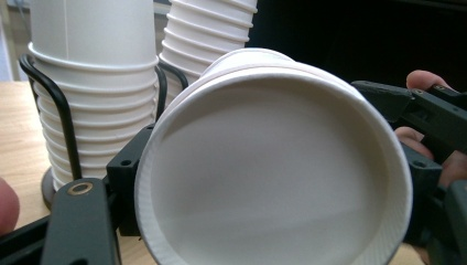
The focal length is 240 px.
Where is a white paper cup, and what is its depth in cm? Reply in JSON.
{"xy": [288, 190], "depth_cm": 7.8}
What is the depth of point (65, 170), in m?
0.19
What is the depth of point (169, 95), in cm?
24.5
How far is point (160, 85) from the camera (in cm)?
20.9
